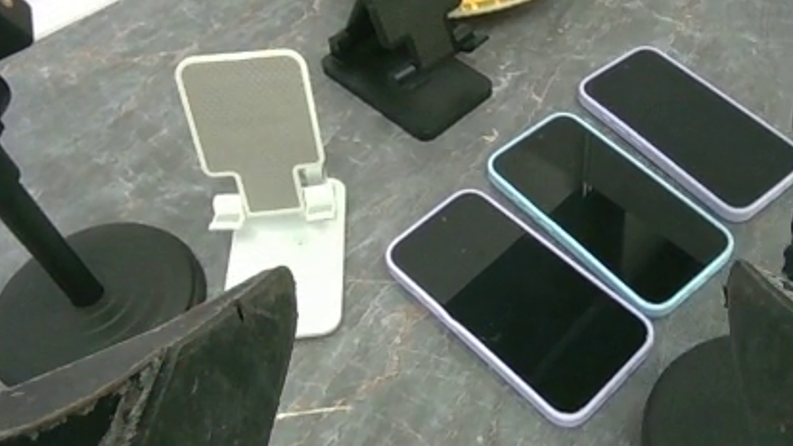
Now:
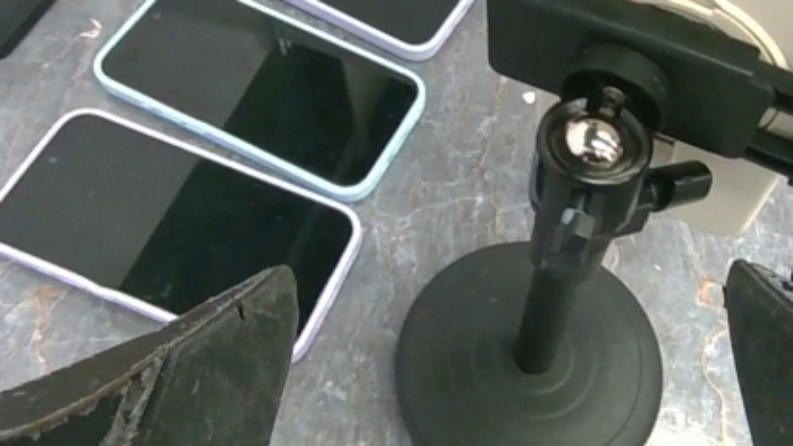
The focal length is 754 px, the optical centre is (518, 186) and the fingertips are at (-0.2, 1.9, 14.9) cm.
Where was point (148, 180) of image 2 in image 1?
[503, 252]
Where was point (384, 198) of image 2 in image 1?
[677, 322]
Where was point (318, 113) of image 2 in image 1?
[641, 239]
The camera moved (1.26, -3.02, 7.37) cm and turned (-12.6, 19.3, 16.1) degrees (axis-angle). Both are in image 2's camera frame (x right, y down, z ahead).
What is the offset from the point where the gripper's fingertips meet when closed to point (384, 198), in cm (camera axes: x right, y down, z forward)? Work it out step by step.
Match in image 1: (677, 322)
Lens distortion: small
With the camera's turn undone = (677, 322) rotated by (12.6, -19.3, -16.1) degrees = (430, 142)
Shift in y = 142 - 198 = -56 px
Pixels from centre = 142 - 186 = -44 px
Depth = (focal length · move down - pixels from centre · move ahead) / shift = (754 · (-3.02) - (-44) · 7.37) / (-56) = (-2277.08 - (-324.28)) / (-56) = -1952.8 / (-56) = 34.9 cm
Right of the camera = (x - centre x) · depth / focal length = (384 - 518) · 34.9 / 754 = -6.2 cm
Down from the camera = (y - centre y) · depth / focal length = (198 - 186) · 34.9 / 754 = 0.6 cm
Offset = (right, down, depth) - fingertips = (-6.2, 0.6, 34.9) - (-0.2, 1.9, 14.9) = (-6.0, -1.3, 20.0) cm
Between the fingers? no
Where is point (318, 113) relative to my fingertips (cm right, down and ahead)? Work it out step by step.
Match in image 1: (641, 239)
Lens distortion: small
With the camera's turn undone = (641, 239) rotated by (12.6, -19.3, -16.1) degrees = (373, 72)
Shift in x = 373 - 318 = 55 px
Pixels from centre = 373 - 518 = -145 px
Depth = (focal length · move right - pixels from centre · move ahead) / shift = (754 · 1.26 - (-145) · 7.37) / 55 = (950.04 - (-1068.65)) / 55 = 2018.69 / 55 = 36.7 cm
Right of the camera = (x - centre x) · depth / focal length = (318 - 518) · 36.7 / 754 = -9.7 cm
Down from the camera = (y - centre y) · depth / focal length = (113 - 186) · 36.7 / 754 = -3.6 cm
Offset = (right, down, depth) - fingertips = (-9.7, -3.6, 36.7) - (-0.2, 1.9, 14.9) = (-9.5, -5.5, 21.8) cm
Between the fingers? no
